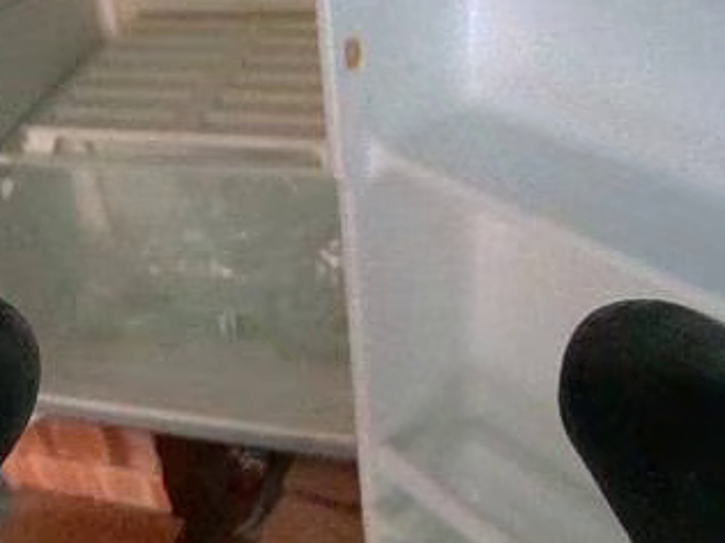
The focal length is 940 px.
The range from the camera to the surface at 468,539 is 61 cm.
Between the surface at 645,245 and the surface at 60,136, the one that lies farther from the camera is the surface at 60,136.
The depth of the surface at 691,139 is 42 cm.
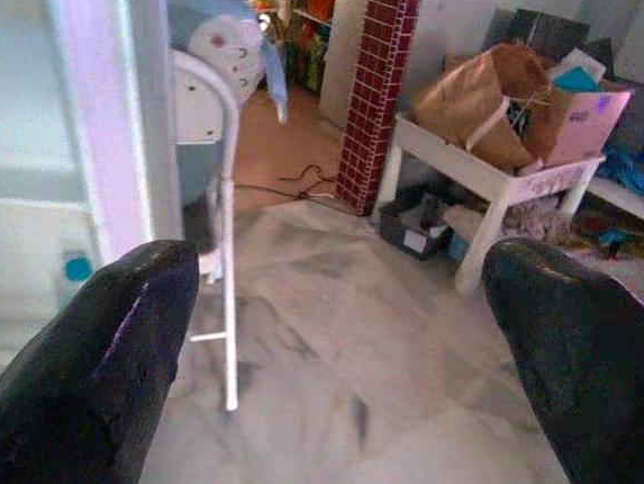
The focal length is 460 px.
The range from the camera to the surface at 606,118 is 129 cm.
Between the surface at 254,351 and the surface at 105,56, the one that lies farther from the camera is the surface at 254,351.
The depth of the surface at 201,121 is 68 cm.
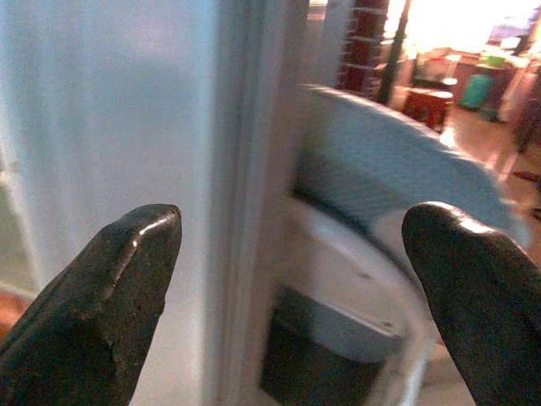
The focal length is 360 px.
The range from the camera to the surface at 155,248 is 8 cm.
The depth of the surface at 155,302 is 8 cm.
